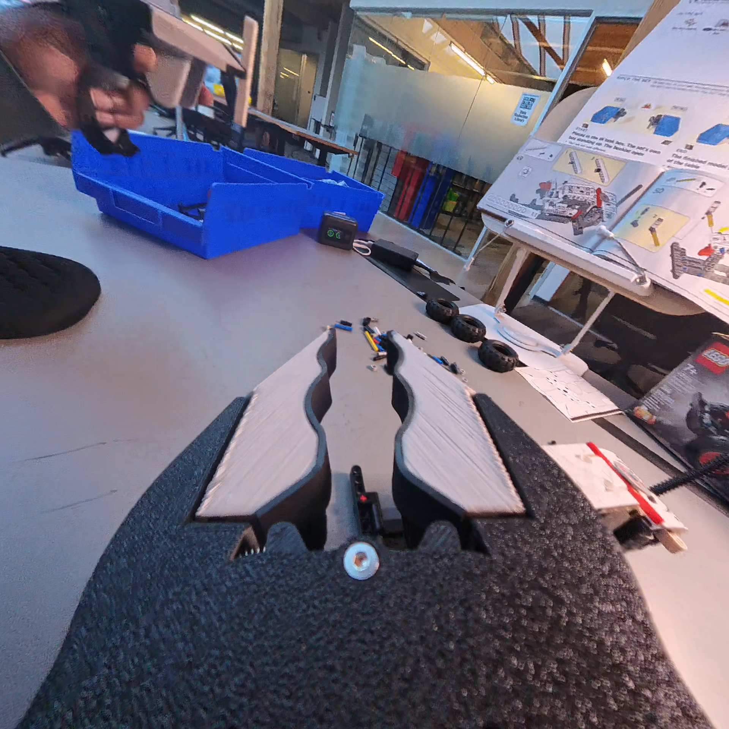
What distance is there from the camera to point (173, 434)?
213mm

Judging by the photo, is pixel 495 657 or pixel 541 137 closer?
pixel 495 657

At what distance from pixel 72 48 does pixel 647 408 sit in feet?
2.315

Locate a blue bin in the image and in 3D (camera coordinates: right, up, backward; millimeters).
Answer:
(197, 197), at (-326, 326, -597)

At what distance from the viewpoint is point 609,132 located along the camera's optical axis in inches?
16.81

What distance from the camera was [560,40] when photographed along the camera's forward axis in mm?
3213

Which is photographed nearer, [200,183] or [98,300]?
[98,300]

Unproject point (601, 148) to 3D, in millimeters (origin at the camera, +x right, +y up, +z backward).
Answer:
(333, 303, -430)

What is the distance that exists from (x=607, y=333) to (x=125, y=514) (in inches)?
100.05

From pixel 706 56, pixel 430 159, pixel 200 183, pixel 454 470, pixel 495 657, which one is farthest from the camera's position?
pixel 430 159

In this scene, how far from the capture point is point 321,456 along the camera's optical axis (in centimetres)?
7.5

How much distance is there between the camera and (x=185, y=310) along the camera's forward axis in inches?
12.89

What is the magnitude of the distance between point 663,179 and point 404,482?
1.784 feet

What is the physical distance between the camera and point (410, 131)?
4.531 meters

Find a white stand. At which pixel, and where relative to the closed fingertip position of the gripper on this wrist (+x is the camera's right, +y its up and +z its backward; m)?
(566,253), offset (0.277, 0.138, -0.267)

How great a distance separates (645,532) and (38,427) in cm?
36.9

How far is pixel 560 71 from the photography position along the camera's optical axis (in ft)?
10.757

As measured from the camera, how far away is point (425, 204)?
190.26 inches

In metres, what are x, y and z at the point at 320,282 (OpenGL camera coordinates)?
(-0.071, 0.131, -0.489)
